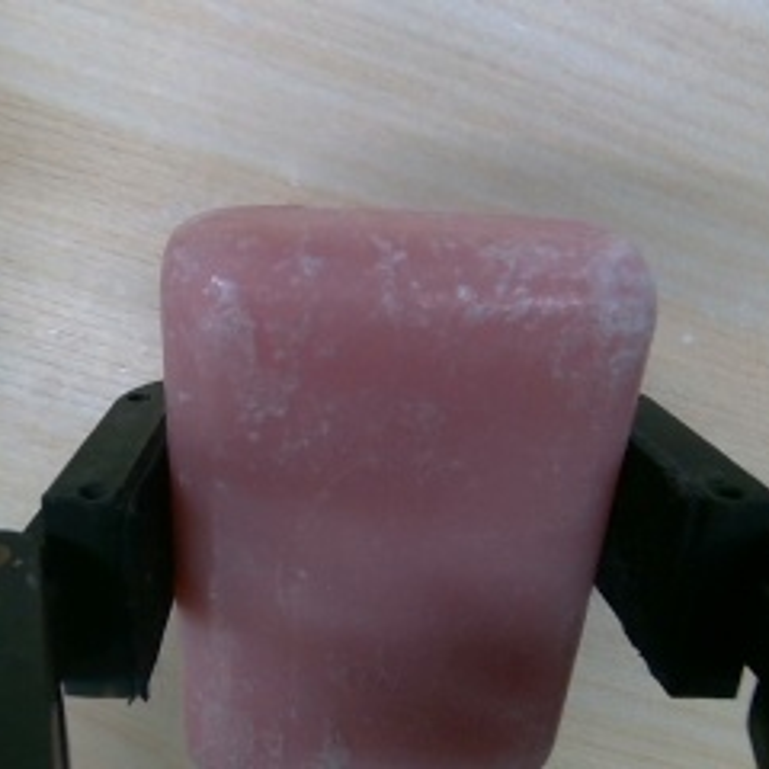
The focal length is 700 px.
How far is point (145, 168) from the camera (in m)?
0.117
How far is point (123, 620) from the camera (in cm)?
7.4
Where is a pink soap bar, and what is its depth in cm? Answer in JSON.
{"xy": [408, 347], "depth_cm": 6.9}
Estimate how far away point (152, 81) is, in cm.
11.3
